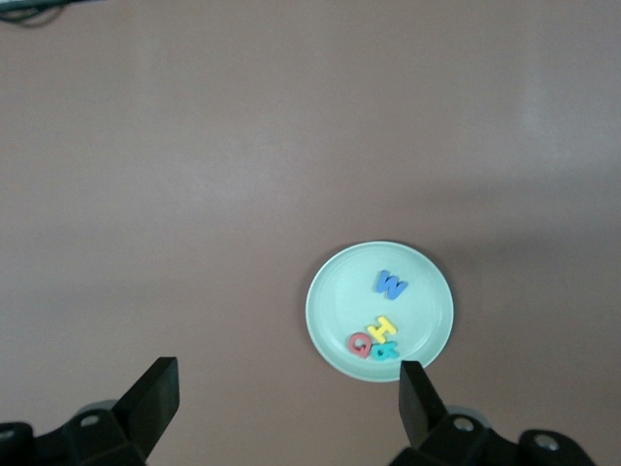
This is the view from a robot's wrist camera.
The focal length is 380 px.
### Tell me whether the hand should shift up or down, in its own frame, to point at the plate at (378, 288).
Down.

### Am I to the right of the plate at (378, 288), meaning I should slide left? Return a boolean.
false

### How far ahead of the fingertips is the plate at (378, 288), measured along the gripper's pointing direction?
Approximately 0.363 m.

